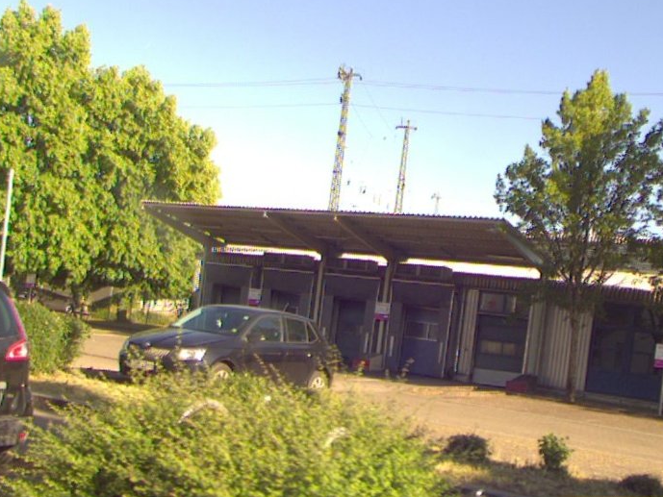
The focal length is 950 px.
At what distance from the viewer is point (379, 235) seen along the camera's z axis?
33.3m

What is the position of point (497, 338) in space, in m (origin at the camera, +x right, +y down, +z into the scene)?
(5.81, 3.07, 32.94)

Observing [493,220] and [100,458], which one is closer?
[100,458]

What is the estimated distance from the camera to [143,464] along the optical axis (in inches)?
211

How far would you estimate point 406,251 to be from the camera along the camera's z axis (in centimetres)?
3484

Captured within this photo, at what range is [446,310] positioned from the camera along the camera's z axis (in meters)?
33.4

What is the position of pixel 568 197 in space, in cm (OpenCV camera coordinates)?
(612, -125, 2448)

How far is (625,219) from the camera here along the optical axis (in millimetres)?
26211

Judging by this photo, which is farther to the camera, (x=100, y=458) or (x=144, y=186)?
(x=144, y=186)

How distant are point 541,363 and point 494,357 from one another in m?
1.90

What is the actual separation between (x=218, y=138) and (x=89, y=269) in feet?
28.0

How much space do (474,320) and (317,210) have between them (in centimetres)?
669

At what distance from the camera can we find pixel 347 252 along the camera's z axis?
3748 centimetres

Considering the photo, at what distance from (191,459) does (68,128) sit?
40.0m

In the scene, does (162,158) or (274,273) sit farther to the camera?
(162,158)

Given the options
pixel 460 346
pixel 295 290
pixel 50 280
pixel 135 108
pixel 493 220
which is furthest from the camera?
pixel 135 108

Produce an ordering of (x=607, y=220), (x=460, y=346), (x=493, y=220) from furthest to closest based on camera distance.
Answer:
(x=460, y=346)
(x=493, y=220)
(x=607, y=220)

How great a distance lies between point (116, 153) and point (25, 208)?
5800 mm

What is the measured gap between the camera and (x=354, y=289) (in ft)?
116

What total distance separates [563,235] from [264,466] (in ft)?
71.9

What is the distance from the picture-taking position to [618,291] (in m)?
30.5

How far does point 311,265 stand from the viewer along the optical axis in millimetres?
36842

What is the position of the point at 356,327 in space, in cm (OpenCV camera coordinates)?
(99, 294, 3646)
